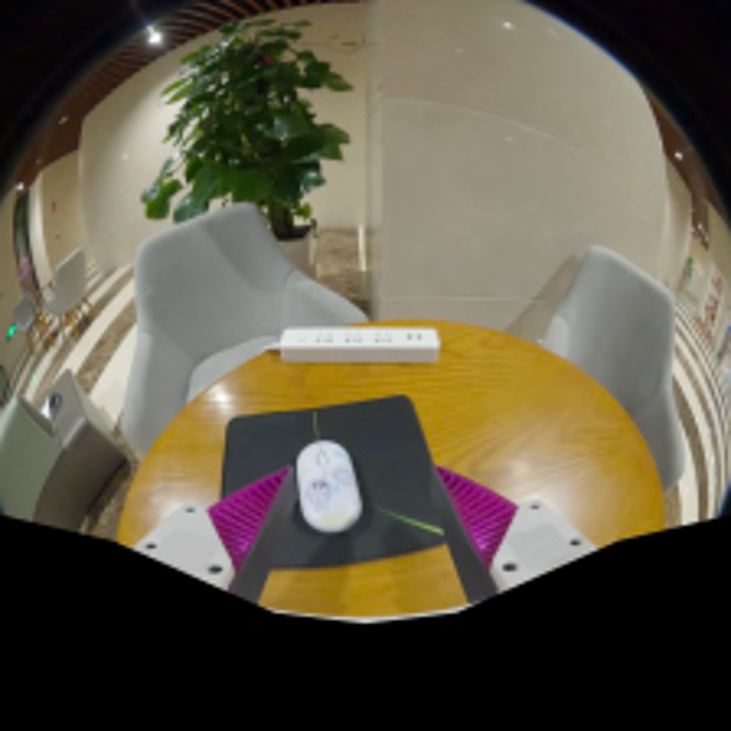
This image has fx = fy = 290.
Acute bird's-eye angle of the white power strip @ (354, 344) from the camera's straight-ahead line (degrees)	89
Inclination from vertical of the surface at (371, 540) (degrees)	89
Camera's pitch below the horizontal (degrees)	45
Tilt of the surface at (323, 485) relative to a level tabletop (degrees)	7
